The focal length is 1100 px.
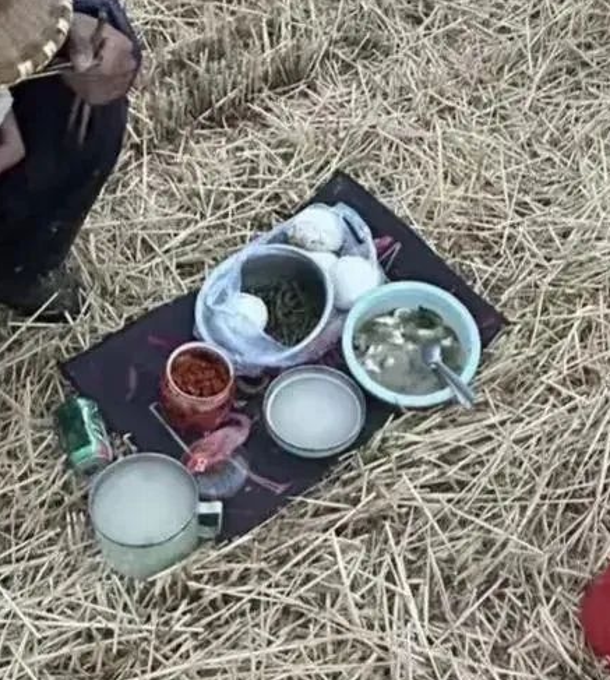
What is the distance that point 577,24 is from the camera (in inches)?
134

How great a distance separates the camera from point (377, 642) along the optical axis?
2.15 meters

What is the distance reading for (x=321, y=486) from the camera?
7.66 feet

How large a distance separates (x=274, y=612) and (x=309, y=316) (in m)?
0.71

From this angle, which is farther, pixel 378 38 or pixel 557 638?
pixel 378 38

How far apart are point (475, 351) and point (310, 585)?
0.64m

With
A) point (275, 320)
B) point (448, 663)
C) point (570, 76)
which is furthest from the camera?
point (570, 76)

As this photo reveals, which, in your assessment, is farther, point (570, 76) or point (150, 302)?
point (570, 76)

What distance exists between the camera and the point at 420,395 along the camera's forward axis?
2421 millimetres

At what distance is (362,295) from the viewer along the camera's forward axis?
2512mm

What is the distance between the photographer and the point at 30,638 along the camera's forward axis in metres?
2.11

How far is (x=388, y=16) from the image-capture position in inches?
132

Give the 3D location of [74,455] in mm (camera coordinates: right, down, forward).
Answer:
(-466, 228, 2253)

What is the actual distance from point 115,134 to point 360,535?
946 mm

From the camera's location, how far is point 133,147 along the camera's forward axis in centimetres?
289

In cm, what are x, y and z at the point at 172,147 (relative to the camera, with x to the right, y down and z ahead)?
(-36, -53, 295)

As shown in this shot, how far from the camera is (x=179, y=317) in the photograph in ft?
8.40

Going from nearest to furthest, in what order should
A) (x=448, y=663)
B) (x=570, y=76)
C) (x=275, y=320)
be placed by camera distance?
(x=448, y=663) < (x=275, y=320) < (x=570, y=76)

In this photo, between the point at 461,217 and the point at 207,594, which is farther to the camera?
the point at 461,217

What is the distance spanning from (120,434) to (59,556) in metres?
0.28

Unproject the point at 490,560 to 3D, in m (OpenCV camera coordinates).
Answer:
(0.37, 0.43, 2.28)

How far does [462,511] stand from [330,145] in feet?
3.70

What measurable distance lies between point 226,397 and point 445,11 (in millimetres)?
1704
